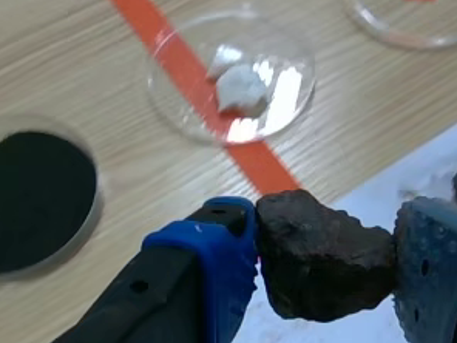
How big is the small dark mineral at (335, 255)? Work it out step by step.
Real span ≈ 3.0 cm
Edge pixels: (260, 255), (394, 255)
Span in pixels = 394 − 260 = 134 px
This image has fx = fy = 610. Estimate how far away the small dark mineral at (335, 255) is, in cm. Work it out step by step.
Distance = focal length × real span ÷ span in pixels = 610 × 3.0 ÷ 134 = 13.7 cm
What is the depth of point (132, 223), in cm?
29.4
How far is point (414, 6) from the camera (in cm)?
35.8
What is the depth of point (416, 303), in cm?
12.8
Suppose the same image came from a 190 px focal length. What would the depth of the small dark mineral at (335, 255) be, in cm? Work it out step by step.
Distance = focal length × real span ÷ span in pixels = 190 × 3.0 ÷ 134 = 4.3 cm
